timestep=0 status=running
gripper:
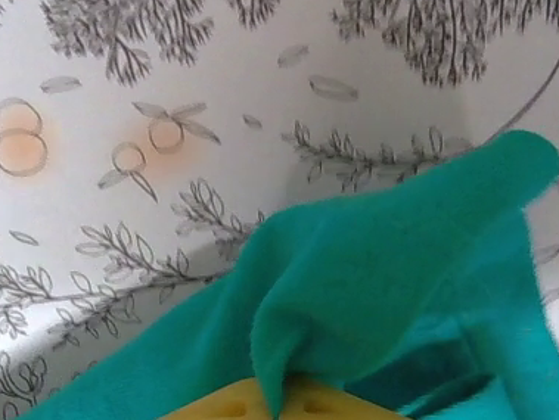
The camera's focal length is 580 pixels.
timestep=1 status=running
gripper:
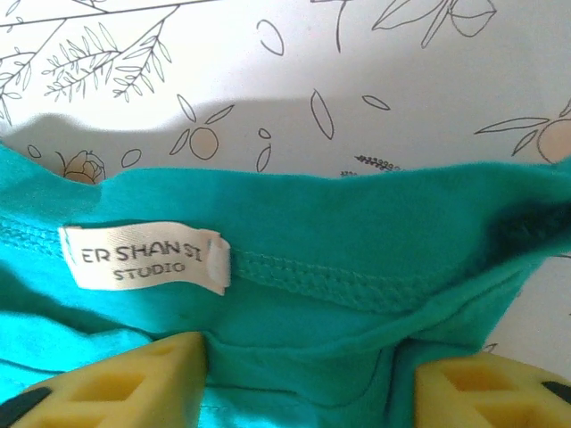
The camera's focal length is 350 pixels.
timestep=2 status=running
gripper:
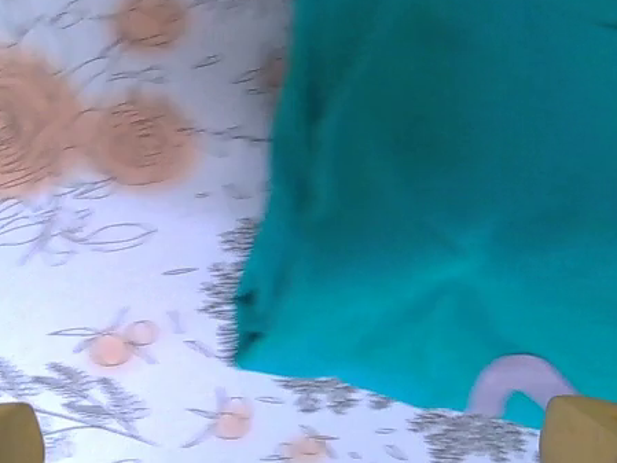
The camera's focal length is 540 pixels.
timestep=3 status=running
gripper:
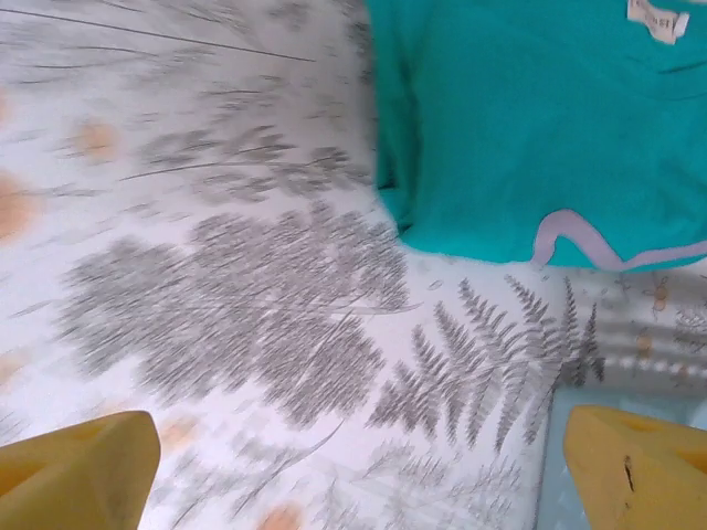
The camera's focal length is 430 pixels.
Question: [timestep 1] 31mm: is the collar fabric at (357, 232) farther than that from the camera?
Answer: yes

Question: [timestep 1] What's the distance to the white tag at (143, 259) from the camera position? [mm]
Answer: I'd say 86mm.

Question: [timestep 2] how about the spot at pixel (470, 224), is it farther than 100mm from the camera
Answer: yes

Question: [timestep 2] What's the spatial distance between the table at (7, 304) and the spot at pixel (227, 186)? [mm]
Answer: Around 78mm.

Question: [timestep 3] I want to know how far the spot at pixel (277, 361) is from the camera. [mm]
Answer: The depth is 202mm.

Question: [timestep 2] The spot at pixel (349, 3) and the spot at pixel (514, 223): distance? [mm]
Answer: Approximately 90mm.

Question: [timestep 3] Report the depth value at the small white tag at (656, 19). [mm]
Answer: That's 224mm.

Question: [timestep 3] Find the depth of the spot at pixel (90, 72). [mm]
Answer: It's 178mm away.

